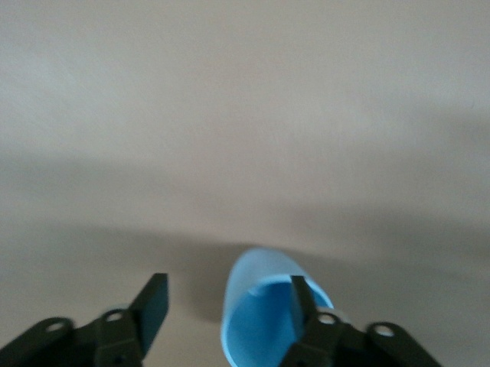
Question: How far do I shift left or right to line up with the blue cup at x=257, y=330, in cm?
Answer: 1.8 cm to the right, roughly.

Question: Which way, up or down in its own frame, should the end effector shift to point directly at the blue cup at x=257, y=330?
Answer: You'd move down.

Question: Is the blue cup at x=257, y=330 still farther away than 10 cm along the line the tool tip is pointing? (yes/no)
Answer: No.

